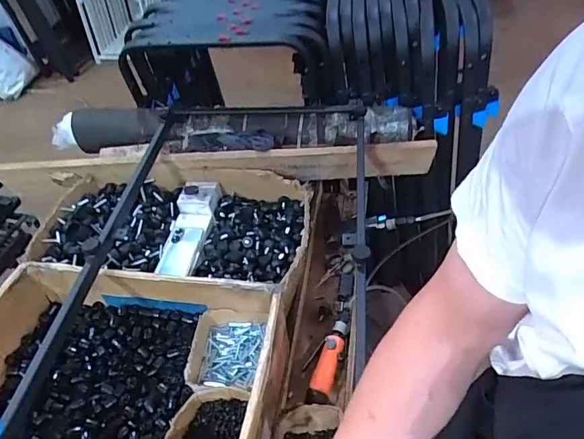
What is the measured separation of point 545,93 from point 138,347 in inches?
31.96

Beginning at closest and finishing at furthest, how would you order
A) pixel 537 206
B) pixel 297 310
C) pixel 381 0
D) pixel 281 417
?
pixel 537 206
pixel 281 417
pixel 381 0
pixel 297 310

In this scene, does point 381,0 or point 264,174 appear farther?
point 264,174

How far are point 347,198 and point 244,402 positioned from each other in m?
0.662

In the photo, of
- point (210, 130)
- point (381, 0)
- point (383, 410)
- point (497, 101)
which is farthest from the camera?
point (210, 130)

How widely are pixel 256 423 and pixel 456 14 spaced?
84.6 cm

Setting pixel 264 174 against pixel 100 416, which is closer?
pixel 100 416

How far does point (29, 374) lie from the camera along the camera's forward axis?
2.785ft

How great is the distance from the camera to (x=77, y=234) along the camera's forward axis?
1.052m

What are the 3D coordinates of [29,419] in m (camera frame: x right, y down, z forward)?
(-0.470, 0.358, 0.806)

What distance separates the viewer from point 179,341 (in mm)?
877

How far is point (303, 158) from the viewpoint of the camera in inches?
42.67

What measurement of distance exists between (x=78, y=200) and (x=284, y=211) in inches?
20.37

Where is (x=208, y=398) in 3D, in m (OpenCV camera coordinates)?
(-0.143, 0.308, 0.776)

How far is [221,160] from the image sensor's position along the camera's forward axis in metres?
1.092

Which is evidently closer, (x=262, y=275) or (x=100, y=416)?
(x=100, y=416)

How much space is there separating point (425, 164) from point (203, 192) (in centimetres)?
55.2

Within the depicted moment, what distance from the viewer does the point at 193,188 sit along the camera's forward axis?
1.112 meters

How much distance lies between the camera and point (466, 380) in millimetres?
446

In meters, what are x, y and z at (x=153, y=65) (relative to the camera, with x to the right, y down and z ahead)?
(-0.393, -0.436, 1.278)

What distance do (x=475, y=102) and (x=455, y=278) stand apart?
2.615ft

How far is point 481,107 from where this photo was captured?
1.097 metres

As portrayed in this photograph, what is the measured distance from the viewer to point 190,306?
898 mm
